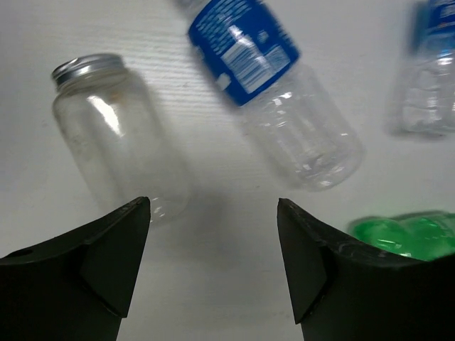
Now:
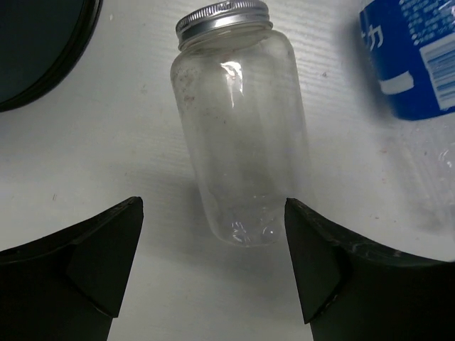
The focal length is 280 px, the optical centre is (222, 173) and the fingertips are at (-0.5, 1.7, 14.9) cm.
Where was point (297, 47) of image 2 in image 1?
[159, 69]
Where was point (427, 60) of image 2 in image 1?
[229, 63]
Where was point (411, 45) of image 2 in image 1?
[215, 55]
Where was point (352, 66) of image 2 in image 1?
[204, 75]
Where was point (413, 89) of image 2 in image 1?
[231, 83]
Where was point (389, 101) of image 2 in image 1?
[228, 95]
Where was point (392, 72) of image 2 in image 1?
[217, 75]
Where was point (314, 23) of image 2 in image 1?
[166, 49]
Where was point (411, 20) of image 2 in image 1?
[210, 39]
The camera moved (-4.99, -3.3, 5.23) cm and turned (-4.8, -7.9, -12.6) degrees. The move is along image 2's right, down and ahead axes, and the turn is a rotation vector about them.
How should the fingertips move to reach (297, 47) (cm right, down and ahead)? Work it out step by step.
Same point in image 1: (159, 69)
Lens distortion: small
Without the rotation = (159, 69) rotated by (4.8, 7.9, 12.6) degrees = (224, 36)
Shift in x = 224 - 297 = -73 px
Pixels from centre = 224 - 222 = 2 px
Depth = (focal length * move right - pixels from centre * move ahead) / shift = (280 * (-4.99) - 2 * 5.23) / (-73) = (-1397.2 - 10.46) / (-73) = -1407.66 / (-73) = 19.3 cm
Right of the camera = (x - centre x) * depth / focal length = (297 - 222) * 19.3 / 280 = 5.2 cm
Down from the camera = (y - centre y) * depth / focal length = (47 - 173) * 19.3 / 280 = -8.7 cm
From the fingertips = (right, down, depth) - fingertips = (5.2, -8.7, 19.3) - (-0.5, 1.7, 14.9) = (5.7, -10.4, 4.4) cm
Would closing now pinch that exact spot? no
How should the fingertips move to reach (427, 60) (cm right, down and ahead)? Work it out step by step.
Same point in image 1: (229, 63)
Lens distortion: small
Without the rotation = (229, 63) rotated by (4.8, 7.9, 12.6) degrees = (297, 41)
Shift in x = 297 - 427 = -130 px
Pixels from centre = 297 - 222 = 75 px
Depth = (focal length * move right - pixels from centre * move ahead) / shift = (280 * (-4.99) - 75 * 5.23) / (-130) = (-1397.2 - 392.25) / (-130) = -1789.45 / (-130) = 13.8 cm
Right of the camera ≈ 10.3 cm
Down from the camera ≈ -5.6 cm
From the fingertips = (right, down, depth) - fingertips = (10.3, -5.6, 13.8) - (-0.5, 1.7, 14.9) = (10.8, -7.3, -1.1) cm
Would closing now pinch that exact spot? no
